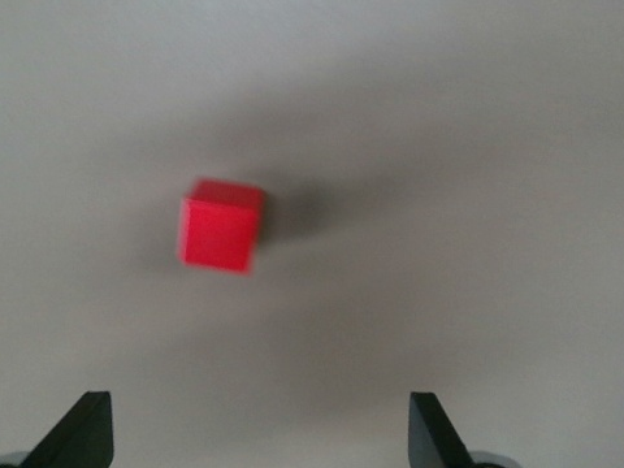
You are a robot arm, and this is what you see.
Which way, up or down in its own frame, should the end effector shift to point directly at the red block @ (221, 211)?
up
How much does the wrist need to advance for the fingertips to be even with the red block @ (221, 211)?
17.5 cm
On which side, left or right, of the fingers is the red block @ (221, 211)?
left
